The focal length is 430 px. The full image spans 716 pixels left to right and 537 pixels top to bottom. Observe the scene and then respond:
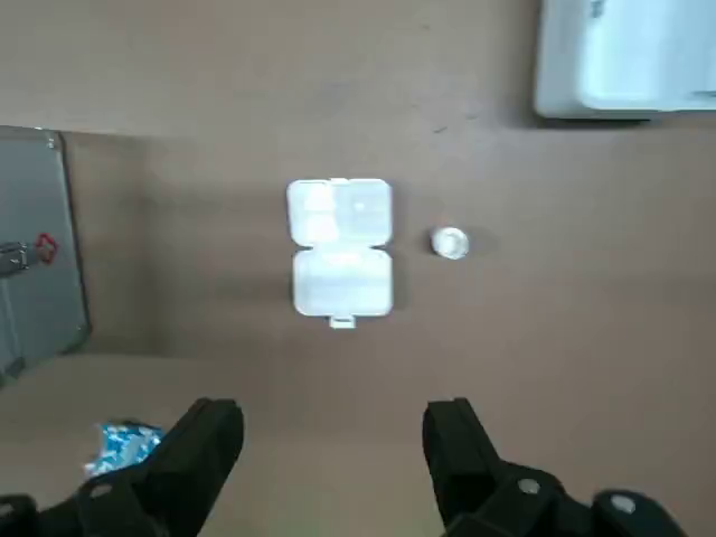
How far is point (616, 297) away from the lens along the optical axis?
50.5 centimetres

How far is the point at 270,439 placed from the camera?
0.572 meters

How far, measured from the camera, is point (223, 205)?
0.496 metres

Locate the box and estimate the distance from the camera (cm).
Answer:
[340,250], 49.0 cm

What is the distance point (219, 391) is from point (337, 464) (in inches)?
7.26

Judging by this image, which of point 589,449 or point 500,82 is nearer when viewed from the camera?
point 500,82

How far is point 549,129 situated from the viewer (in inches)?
18.21

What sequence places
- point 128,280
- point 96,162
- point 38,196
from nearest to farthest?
point 38,196, point 96,162, point 128,280

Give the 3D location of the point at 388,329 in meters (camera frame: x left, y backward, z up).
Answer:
(-0.033, -0.527, -0.068)

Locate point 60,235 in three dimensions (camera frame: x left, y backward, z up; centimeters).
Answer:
(33.7, -48.1, 4.2)

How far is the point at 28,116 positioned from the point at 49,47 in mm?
79

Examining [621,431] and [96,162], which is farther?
[621,431]

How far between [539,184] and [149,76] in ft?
1.450

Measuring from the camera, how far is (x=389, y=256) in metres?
0.497

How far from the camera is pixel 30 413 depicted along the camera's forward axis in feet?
1.890

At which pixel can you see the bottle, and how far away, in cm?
(449,242), 46.8 cm

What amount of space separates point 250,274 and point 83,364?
0.258 meters

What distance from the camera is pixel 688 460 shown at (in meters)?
0.555

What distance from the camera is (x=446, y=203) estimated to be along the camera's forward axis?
0.487 metres
